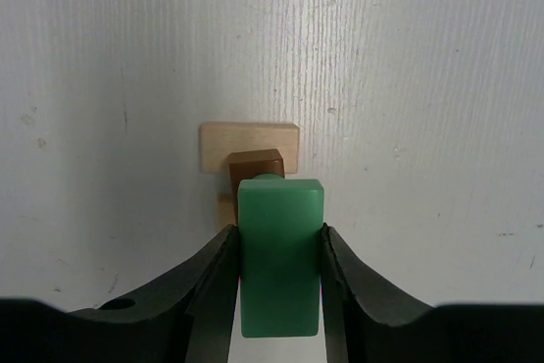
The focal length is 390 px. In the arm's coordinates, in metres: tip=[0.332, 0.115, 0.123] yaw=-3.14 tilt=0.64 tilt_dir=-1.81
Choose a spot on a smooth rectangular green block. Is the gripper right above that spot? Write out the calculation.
Smooth rectangular green block: at (279, 255)
Where the gripper would land: (281, 235)
Gap right in the picture ≈ -0.003 m
Gap up in the picture ≈ -0.002 m
Picture right, in the arm's axes = (cos(yaw), sin(yaw)) = (cos(-3.14), sin(-3.14)) = (-1.000, -0.002)
Picture up, in the arm's axes = (-sin(yaw), cos(yaw)) = (0.002, -1.000)
Move = gap right × picture right + gap up × picture up = -0.003 × (-1.000, -0.002) + (-0.002) × (0.002, -1.000) = (0.003, 0.002) m
Goal = tip + move = (0.332, 0.115) + (0.003, 0.002) = (0.335, 0.117) m
Length of the move = √(0.003² + 0.002²) = 0.004 m
Lined up (within 0.02 m)? 0.004 < 0.02, so yes
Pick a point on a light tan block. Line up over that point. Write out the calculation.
Light tan block: at (249, 143)
Where the gripper would land: (281, 235)
Gap right in the picture ≈ -0.006 m
Gap up in the picture ≈ 0.021 m
Picture right, in the arm's axes = (cos(yaw), sin(yaw)) = (cos(-3.14), sin(-3.14)) = (-1.000, -0.002)
Picture up, in the arm's axes = (-sin(yaw), cos(yaw)) = (0.002, -1.000)
Move = gap right × picture right + gap up × picture up = -0.006 × (-1.000, -0.002) + 0.021 × (0.002, -1.000) = (0.006, -0.021) m
Goal = tip + move = (0.332, 0.115) + (0.006, -0.021) = (0.338, 0.094) m
Length of the move = √(0.006² + (-0.021)²) = 0.022 m
Already lined up (within 0.02 m)? 0.022 ≥ 0.02, so no
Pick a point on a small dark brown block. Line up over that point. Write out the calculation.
Small dark brown block: at (256, 163)
Where the gripper would land: (281, 235)
Gap right in the picture ≈ -0.005 m
Gap up in the picture ≈ 0.015 m
Picture right, in the arm's axes = (cos(yaw), sin(yaw)) = (cos(-3.14), sin(-3.14)) = (-1.000, -0.002)
Picture up, in the arm's axes = (-sin(yaw), cos(yaw)) = (0.002, -1.000)
Move = gap right × picture right + gap up × picture up = -0.005 × (-1.000, -0.002) + 0.015 × (0.002, -1.000) = (0.005, -0.015) m
Goal = tip + move = (0.332, 0.115) + (0.005, -0.015) = (0.337, 0.100) m
Length of the move = √(0.005² + (-0.015)²) = 0.016 m
Already lined up (within 0.02 m)? 0.016 < 0.02, so yes
